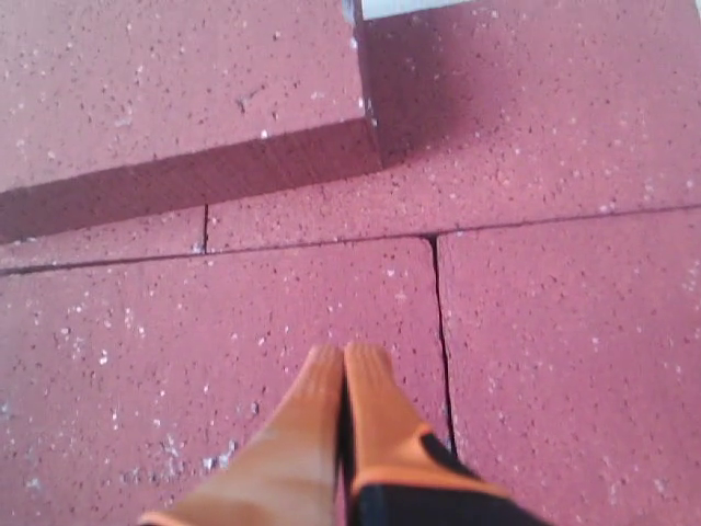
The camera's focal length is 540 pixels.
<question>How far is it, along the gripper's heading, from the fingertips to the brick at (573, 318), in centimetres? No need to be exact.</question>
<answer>9</answer>
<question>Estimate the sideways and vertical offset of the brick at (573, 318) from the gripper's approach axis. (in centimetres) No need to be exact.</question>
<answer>9 right; 3 down</answer>
